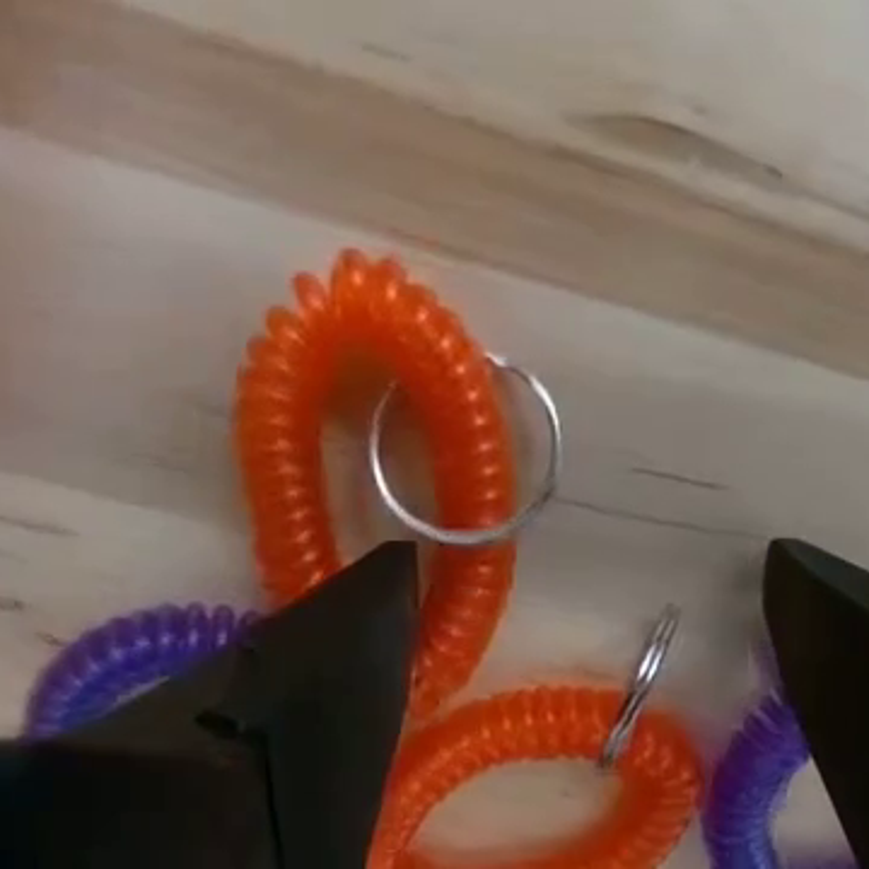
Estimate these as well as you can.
Prompt: Trimming the picture from its left side, which would disappear sooner: the purple keychain at pixel x=155, y=640 or the twisted orange spring keychain at pixel x=375, y=312?
Response: the purple keychain

Prompt: An arrow drawn on the photo from the purple keychain at pixel x=155, y=640 to the twisted orange spring keychain at pixel x=375, y=312 points which way horizontally, right or left?
Response: right

